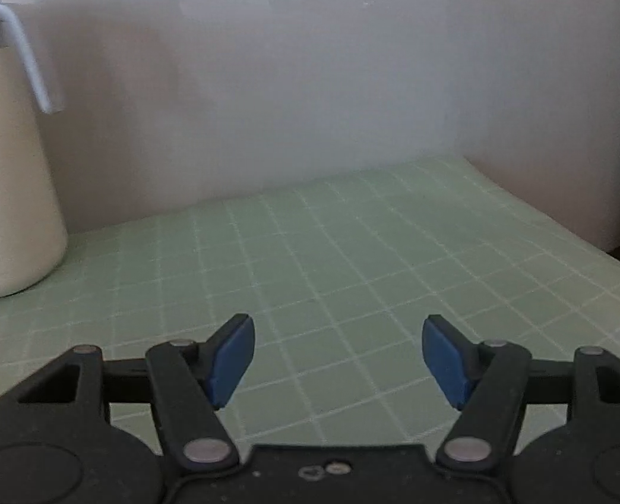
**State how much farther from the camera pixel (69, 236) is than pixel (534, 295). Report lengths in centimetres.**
15.0 cm

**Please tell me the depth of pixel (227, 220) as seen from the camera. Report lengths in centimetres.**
42.2 cm

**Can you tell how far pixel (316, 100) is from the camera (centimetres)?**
46.5 cm

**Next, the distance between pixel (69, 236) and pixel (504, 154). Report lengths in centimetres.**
55.8 cm

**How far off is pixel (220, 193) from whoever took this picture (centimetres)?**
48.2 cm

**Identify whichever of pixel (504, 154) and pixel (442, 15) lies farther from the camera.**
pixel (504, 154)

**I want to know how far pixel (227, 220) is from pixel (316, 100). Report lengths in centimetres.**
16.4 cm

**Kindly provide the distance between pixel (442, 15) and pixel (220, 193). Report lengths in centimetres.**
33.5 cm

